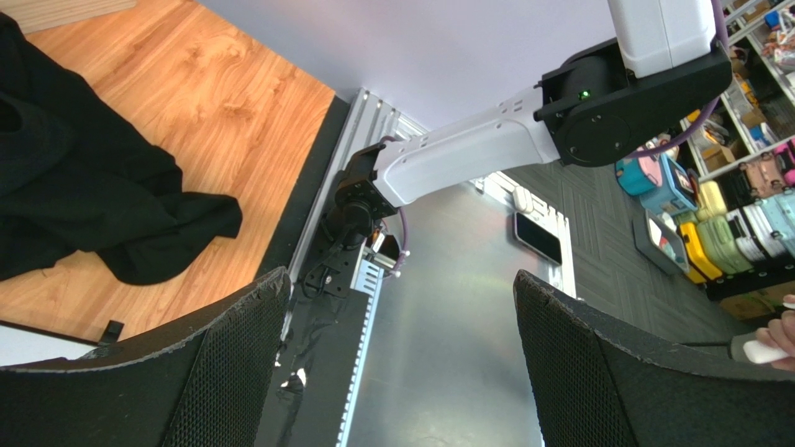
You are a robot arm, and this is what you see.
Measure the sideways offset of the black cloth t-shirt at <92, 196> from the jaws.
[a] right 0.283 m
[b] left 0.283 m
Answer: b
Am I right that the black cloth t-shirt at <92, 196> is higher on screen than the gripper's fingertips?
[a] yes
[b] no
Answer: a
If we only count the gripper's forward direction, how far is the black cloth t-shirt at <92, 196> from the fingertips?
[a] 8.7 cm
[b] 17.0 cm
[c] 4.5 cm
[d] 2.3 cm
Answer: b
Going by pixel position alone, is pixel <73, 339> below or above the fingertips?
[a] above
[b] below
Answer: b
